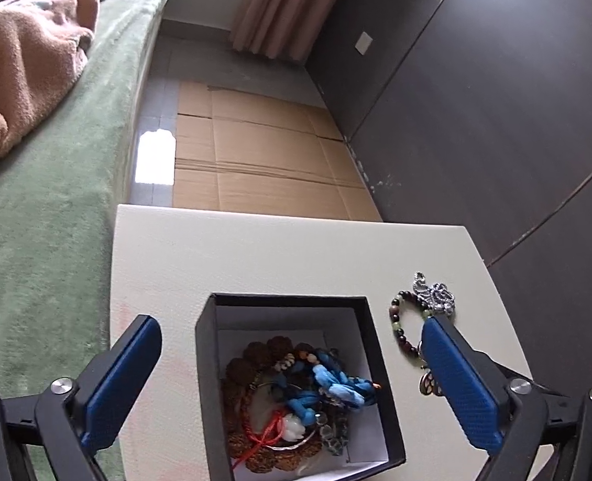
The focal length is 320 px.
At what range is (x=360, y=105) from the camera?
1.181 m

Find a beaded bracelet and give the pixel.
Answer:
[398, 328]

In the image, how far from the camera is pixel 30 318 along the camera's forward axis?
15.2cm

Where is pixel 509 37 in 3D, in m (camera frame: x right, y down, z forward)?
(0.571, -0.525, 0.586)

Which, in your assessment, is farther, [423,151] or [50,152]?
[423,151]

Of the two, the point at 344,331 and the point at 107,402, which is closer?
the point at 107,402

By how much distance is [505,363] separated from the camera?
0.303 m

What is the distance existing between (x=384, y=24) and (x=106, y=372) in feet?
4.428

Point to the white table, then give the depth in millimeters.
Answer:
[234,258], 251 millimeters

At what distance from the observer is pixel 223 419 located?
12.8 centimetres

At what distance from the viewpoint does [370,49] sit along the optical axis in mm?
1108

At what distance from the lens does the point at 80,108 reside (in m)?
0.268

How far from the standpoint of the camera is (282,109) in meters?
1.245

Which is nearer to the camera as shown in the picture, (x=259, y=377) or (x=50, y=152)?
(x=259, y=377)

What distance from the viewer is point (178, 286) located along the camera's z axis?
217mm

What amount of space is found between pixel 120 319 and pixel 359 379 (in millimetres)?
156

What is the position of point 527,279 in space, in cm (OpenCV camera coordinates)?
(53.9, 9.8, 60.7)

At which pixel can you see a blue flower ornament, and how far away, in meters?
(329, 387), 0.170 meters

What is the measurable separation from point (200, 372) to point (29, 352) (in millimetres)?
115

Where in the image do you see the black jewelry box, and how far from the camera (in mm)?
(384, 384), 177 mm

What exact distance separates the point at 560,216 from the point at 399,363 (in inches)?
22.97
